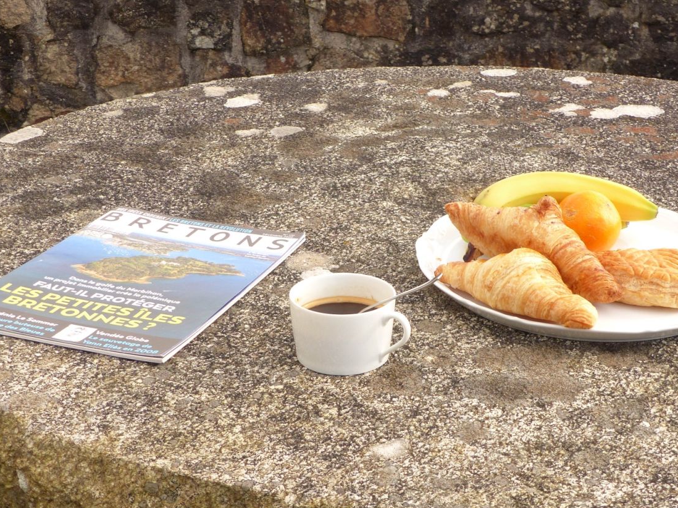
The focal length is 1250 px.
Grasp planning: width of the white coffee cup @ x=344, y=330? (Unit: inches) Answer: 3.2 inches
What's the depth to the orange @ x=592, y=218? (Unit: inches) Answer: 44.0 inches
Estimate depth: the metal spoon @ x=402, y=293. (Unit: inches) Answer: 39.5 inches
